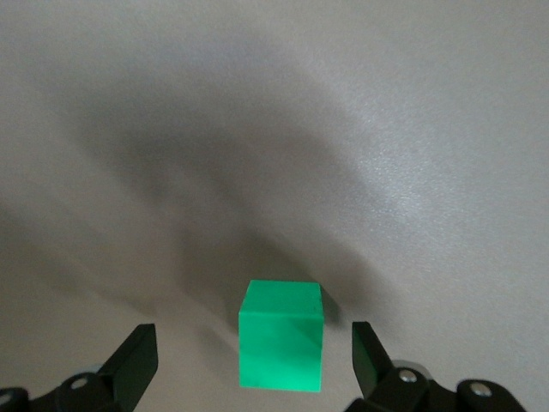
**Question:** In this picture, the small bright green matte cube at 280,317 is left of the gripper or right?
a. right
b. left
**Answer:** a. right

